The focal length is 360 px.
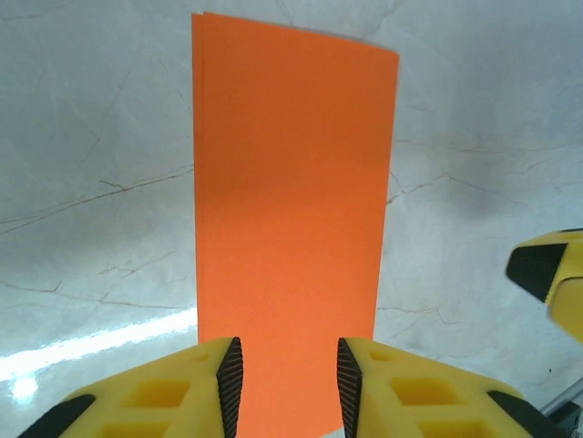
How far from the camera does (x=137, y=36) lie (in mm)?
113

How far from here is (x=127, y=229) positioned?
0.404 ft

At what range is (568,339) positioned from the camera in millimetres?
354

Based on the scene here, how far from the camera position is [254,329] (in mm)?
158

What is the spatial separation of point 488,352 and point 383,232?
0.166 meters

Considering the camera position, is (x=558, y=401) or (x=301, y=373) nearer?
(x=301, y=373)

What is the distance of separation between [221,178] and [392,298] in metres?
0.123

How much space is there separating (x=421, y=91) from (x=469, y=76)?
40mm

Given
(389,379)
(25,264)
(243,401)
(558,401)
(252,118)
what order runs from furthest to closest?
(558,401) → (243,401) → (252,118) → (25,264) → (389,379)

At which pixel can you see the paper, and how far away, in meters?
(291, 182), 0.153 meters

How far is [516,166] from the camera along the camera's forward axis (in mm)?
241

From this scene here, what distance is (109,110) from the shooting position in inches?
4.46

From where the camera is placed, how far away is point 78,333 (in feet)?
0.399

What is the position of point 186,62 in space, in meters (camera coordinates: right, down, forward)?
(-0.034, -0.054, 0.122)

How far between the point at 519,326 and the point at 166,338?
288 millimetres

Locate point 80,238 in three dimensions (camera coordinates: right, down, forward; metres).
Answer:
(-0.067, 0.006, 0.116)

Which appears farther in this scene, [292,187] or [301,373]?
[301,373]

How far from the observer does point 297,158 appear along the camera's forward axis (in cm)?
15.2
